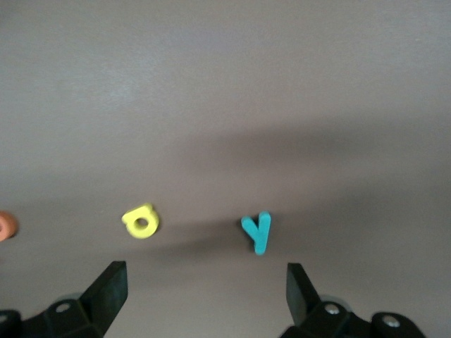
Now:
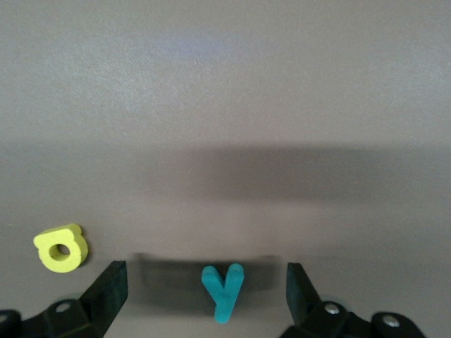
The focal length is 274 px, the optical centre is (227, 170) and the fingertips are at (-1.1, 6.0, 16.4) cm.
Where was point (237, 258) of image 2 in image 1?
[264, 207]
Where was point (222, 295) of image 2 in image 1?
[257, 234]
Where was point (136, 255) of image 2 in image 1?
[193, 217]
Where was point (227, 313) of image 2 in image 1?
[263, 245]
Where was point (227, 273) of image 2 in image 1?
[258, 219]
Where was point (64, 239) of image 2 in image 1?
[142, 214]
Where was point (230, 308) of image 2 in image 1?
[264, 242]
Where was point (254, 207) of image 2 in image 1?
[270, 170]
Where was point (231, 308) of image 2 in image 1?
[265, 242]
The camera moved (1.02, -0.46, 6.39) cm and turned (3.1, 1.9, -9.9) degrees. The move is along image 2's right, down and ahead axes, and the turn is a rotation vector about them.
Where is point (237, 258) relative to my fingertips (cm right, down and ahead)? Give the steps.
Match in image 1: (264, 207)
Lens distortion: small
With the camera's turn undone = (264, 207) rotated by (-3.1, -1.9, 9.9) degrees = (247, 227)
Parallax in y = 227 − 258 = -31 px
Pixels from centre = 227 − 170 = 57 px
Depth = (focal length × move down − pixels from centre × move ahead) / parallax = (274 × (-0.46) − 57 × 6.39) / (-31) = (-126.04 − 364.23) / (-31) = -490.27 / (-31) = 15.8 cm
Right of the camera = (x − centre x) × depth / focal length = (237 − 227) × 15.8 / 274 = 0.6 cm
Down from the camera = (y − centre y) × depth / focal length = (258 − 170) × 15.8 / 274 = 5.1 cm
Offset = (right, down, depth) − fingertips = (0.6, 5.1, 15.8) − (-1.1, 6.0, 16.4) = (1.7, -0.9, -0.6) cm
If I closed now, would that point be between the fingertips? yes
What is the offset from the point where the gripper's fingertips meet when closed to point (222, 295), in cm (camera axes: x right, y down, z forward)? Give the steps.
Match in image 1: (257, 234)
Lens distortion: small
With the camera's turn undone = (257, 234) rotated by (-3.1, -1.9, 9.9) degrees = (235, 253)
Parallax in y = 253 − 295 = -42 px
Pixels from centre = 253 − 170 = 83 px
Depth = (focal length × move down − pixels from centre × move ahead) / parallax = (274 × (-0.46) − 83 × 6.39) / (-42) = (-126.04 − 530.37) / (-42) = -656.41 / (-42) = 15.6 cm
Right of the camera = (x − centre x) × depth / focal length = (222 − 227) × 15.6 / 274 = -0.3 cm
Down from the camera = (y − centre y) × depth / focal length = (295 − 170) × 15.6 / 274 = 7.1 cm
Offset = (right, down, depth) − fingertips = (-0.3, 7.1, 15.6) − (-1.1, 6.0, 16.4) = (0.8, 1.1, -0.8) cm
If I closed now, would that point be between the fingertips? maybe
